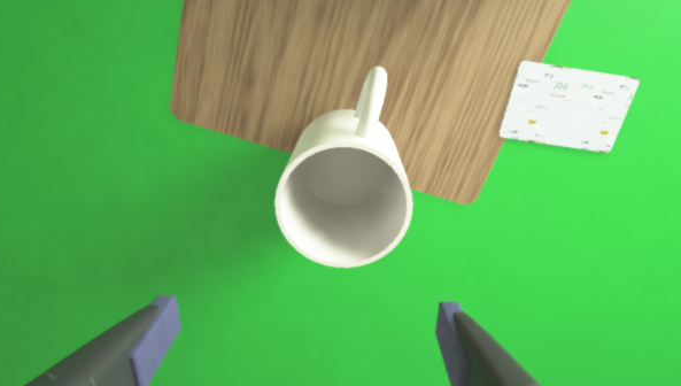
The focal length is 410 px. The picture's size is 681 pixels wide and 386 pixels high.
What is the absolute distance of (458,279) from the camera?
0.357m

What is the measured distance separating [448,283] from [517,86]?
17.0 centimetres

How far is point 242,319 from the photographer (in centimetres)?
37.8

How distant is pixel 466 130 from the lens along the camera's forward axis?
308 mm

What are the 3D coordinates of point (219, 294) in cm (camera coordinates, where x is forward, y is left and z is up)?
(36.9, 10.9, -9.2)

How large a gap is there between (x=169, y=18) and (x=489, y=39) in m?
0.218

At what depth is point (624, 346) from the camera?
14.96 inches

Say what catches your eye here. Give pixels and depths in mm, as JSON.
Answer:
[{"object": "card", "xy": [567, 106], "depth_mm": 299}, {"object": "mug", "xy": [346, 185], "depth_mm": 322}]

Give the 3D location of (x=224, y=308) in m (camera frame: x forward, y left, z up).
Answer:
(0.374, 0.106, -0.107)

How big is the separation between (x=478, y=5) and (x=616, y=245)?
22.7 cm

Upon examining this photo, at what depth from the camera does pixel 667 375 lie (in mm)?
392

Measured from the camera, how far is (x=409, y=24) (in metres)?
0.283

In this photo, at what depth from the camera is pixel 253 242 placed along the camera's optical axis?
34.8cm

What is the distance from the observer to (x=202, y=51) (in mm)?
292
